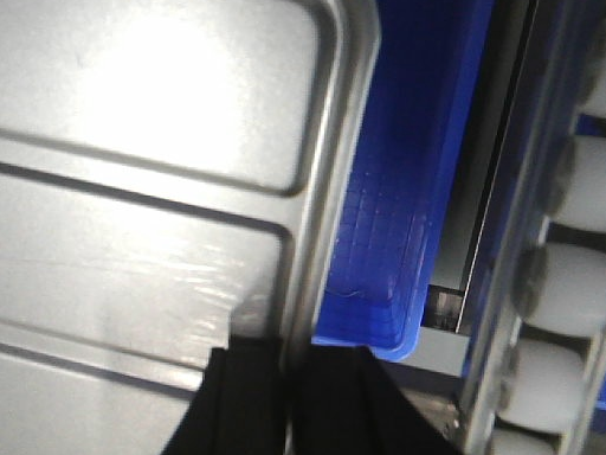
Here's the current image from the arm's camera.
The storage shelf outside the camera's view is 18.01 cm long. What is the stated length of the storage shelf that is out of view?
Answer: The storage shelf is stated to be 18.01 cm long.
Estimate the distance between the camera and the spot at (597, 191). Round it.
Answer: 19cm
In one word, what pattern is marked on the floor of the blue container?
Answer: Grid
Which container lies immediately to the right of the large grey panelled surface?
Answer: The blue container
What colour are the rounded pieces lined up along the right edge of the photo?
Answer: The rounded pieces are white.
